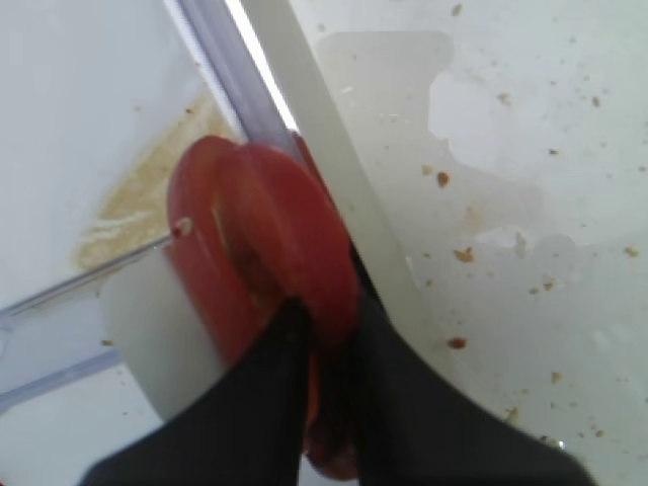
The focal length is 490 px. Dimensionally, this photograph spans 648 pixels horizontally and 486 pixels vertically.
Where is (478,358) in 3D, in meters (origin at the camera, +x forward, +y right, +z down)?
(0.162, 0.050, 0.045)

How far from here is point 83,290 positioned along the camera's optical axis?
174 mm

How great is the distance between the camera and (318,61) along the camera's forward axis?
142 mm

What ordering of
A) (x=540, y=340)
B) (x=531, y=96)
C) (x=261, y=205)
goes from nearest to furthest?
(x=261, y=205) < (x=531, y=96) < (x=540, y=340)

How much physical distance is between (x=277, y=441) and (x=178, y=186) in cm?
6.6

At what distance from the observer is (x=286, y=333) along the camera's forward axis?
9.7cm

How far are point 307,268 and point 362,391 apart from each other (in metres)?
0.027

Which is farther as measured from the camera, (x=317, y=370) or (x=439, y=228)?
(x=439, y=228)

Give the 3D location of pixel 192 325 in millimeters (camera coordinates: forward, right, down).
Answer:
(117, -31, 25)

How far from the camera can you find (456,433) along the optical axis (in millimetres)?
63

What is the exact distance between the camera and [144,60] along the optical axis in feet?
0.487

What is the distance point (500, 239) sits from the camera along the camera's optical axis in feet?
0.492

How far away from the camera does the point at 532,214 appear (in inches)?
5.77

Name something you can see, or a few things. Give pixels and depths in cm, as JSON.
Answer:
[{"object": "upright red tomato slices", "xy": [253, 234], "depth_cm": 10.8}]

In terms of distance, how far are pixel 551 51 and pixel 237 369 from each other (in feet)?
0.375

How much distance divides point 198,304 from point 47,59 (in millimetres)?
95

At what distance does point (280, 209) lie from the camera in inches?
4.10

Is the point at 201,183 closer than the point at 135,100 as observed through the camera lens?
Yes
